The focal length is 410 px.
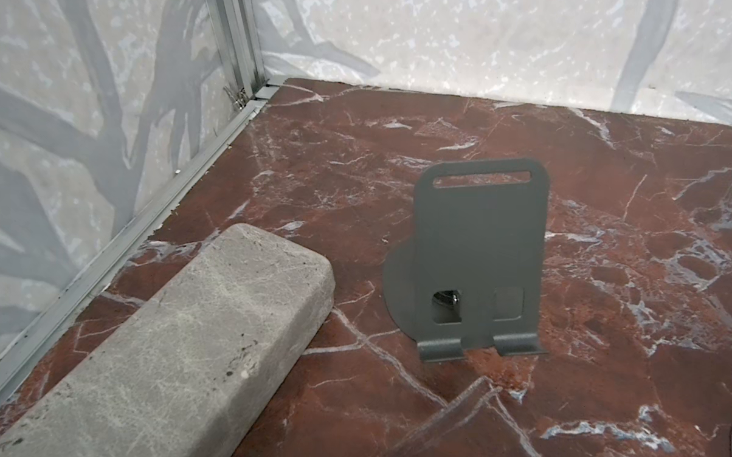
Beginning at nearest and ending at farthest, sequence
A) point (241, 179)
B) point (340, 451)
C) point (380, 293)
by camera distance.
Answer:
point (340, 451), point (380, 293), point (241, 179)

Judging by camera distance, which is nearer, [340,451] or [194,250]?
[340,451]

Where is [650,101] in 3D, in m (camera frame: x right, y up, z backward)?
(0.273, 0.113, -0.393)

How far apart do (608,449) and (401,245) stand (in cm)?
14.7

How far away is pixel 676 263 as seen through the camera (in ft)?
0.786

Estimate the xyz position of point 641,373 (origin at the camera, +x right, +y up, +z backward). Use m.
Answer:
(0.135, -0.066, -0.191)

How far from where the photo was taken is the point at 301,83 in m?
0.426

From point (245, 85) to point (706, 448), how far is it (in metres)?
0.471

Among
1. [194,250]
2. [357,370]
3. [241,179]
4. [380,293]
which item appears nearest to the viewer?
[357,370]

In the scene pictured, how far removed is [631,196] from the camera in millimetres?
285

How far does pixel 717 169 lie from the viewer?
30.3 centimetres

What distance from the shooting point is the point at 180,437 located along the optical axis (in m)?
0.146

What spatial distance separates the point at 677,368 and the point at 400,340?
0.448 feet

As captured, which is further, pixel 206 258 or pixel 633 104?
pixel 633 104

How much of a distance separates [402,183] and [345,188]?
0.042 metres

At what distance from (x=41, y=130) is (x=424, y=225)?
27.3cm

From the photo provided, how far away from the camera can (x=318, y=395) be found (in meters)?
0.191

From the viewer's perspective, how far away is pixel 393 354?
20.5cm

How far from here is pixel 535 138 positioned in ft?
1.119

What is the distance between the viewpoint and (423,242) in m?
0.179

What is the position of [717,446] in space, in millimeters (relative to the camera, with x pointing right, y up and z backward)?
(152, -88, -165)

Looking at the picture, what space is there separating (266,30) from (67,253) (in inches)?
11.23

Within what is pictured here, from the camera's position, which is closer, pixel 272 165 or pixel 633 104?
pixel 272 165
